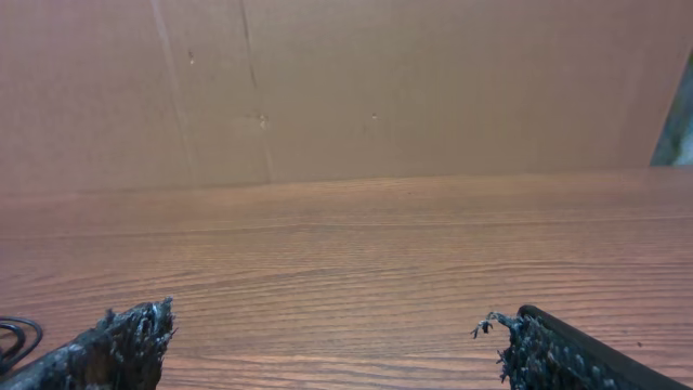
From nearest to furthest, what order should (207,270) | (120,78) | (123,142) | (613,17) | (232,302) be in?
1. (232,302)
2. (207,270)
3. (613,17)
4. (120,78)
5. (123,142)

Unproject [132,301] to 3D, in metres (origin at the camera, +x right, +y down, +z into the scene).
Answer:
(-0.232, 0.119, 0.384)

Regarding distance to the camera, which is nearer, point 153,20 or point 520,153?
point 153,20

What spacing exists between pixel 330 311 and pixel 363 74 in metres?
0.38

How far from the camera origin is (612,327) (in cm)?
30.7

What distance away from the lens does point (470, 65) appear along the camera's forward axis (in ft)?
1.80

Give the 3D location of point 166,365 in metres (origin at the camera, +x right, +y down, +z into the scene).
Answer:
(-0.155, 0.151, 0.305)

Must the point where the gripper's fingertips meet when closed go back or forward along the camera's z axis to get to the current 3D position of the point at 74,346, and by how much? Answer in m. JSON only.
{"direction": "back", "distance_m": 0.029}

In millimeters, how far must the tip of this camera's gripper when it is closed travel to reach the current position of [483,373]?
239

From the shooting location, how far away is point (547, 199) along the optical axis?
20.51 inches

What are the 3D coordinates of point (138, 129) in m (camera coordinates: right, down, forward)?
(-0.365, -0.114, 0.621)

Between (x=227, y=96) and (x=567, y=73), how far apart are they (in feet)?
1.80

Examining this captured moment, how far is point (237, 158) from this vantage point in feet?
2.09

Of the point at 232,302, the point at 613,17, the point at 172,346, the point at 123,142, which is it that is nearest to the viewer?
the point at 172,346

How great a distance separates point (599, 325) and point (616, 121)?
0.42 metres

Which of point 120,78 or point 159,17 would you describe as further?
point 120,78

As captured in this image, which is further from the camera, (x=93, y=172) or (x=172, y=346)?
(x=93, y=172)

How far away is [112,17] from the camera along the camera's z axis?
0.55 meters

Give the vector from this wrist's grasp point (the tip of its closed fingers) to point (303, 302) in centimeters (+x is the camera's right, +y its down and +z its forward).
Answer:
(-4.1, 7.8, 26.8)

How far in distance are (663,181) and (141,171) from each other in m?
0.89

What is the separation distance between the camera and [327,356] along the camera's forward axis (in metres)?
0.30

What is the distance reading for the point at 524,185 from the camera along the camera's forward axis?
0.57m

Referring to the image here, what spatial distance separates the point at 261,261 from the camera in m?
0.43

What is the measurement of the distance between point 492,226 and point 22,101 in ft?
2.63

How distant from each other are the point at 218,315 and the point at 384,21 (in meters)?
0.46

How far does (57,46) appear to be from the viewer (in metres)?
0.57

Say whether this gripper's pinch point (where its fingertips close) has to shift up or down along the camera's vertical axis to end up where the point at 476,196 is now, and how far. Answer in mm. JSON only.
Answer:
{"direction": "up", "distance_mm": 30}
